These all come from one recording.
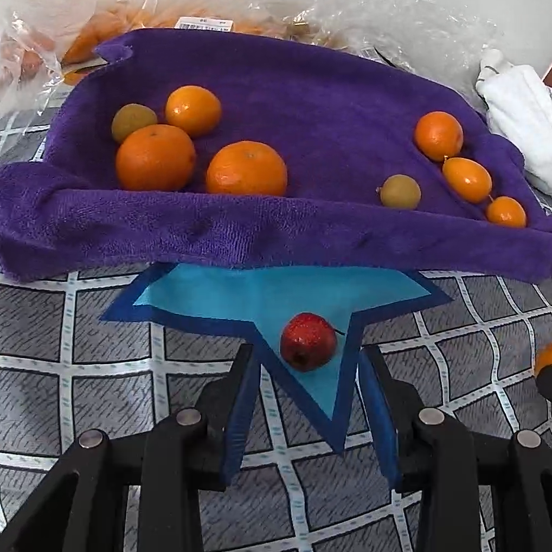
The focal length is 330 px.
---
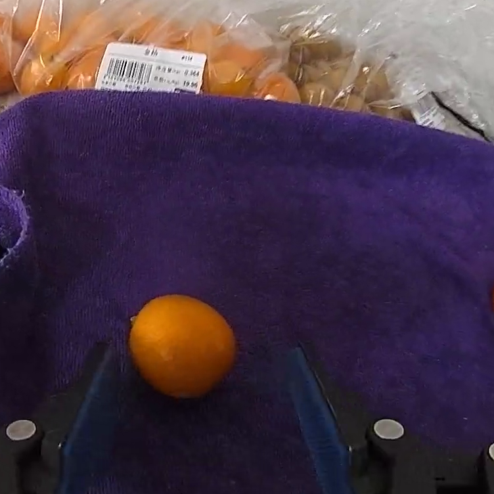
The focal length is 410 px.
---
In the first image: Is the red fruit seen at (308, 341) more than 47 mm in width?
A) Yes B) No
B
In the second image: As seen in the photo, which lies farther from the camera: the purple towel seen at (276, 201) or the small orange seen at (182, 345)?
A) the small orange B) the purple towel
B
